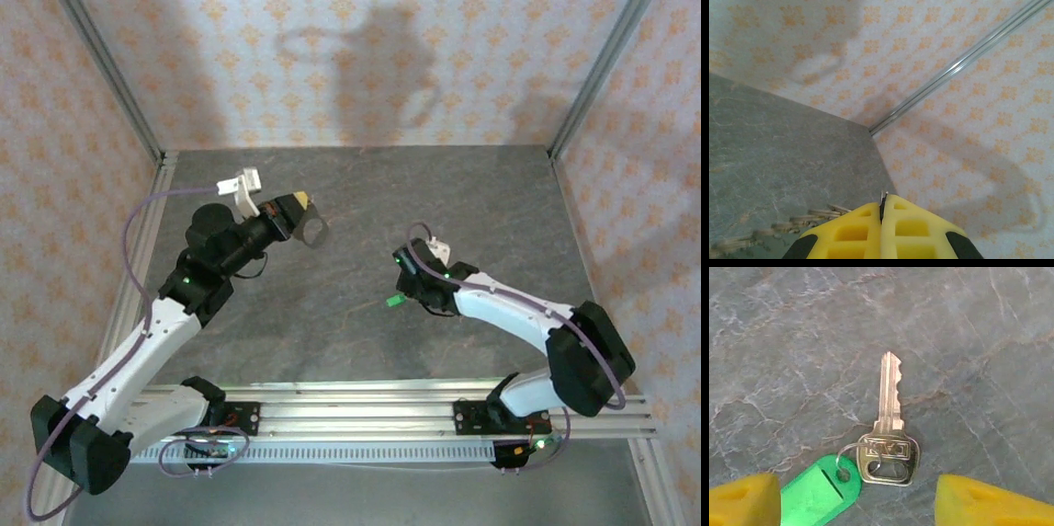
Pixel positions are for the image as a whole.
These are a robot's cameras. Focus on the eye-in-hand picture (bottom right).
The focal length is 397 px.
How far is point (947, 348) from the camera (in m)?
0.157
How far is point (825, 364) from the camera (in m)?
0.167
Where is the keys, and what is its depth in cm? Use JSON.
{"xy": [887, 408], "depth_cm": 16.0}
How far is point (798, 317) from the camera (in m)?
0.172
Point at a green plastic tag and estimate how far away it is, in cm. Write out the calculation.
Position in the image: (817, 496)
Edges: (798, 477), (830, 520)
Size in the image = √((830 − 798)² + (520 − 477)²) = 54 px
True size ≈ 2.1 cm
Depth = focal length × true size / size in the image = 397 × 2.1 / 54 = 15.4 cm
